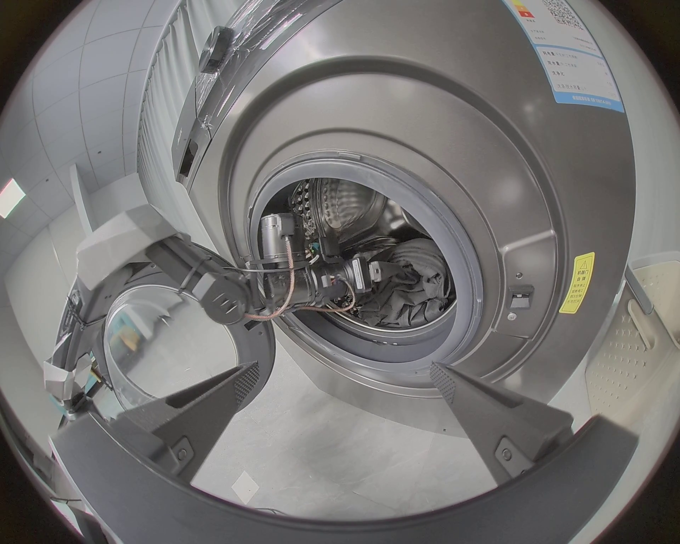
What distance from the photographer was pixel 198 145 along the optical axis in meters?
0.193

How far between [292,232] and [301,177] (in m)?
0.071

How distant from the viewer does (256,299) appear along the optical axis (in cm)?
19.8

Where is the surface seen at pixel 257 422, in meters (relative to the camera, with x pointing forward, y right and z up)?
(0.542, -0.322, -0.579)

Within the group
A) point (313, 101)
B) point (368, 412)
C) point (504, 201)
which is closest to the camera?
point (504, 201)

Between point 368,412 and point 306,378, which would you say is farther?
point 306,378

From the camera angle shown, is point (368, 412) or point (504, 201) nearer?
point (504, 201)

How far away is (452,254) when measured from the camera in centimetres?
12.6

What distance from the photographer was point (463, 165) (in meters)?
0.092

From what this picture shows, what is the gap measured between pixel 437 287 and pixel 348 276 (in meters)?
0.150

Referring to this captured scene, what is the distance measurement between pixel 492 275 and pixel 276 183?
213 millimetres

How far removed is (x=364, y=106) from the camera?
0.098m

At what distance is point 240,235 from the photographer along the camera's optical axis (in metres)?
0.282

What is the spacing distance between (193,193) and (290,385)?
28.91 inches

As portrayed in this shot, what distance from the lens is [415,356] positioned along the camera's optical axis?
25.0 cm

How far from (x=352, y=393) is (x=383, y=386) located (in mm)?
163

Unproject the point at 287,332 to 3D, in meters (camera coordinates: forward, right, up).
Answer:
(0.394, -0.120, -0.138)

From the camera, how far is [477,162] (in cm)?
8.6

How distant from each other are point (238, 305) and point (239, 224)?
14.5cm

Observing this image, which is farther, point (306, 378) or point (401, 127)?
point (306, 378)

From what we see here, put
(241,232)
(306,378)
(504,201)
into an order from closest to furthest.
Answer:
(504,201), (241,232), (306,378)

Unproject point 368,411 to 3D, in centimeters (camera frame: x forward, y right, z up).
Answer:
(47.5, 8.1, -42.7)

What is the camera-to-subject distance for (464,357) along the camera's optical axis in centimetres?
17.3
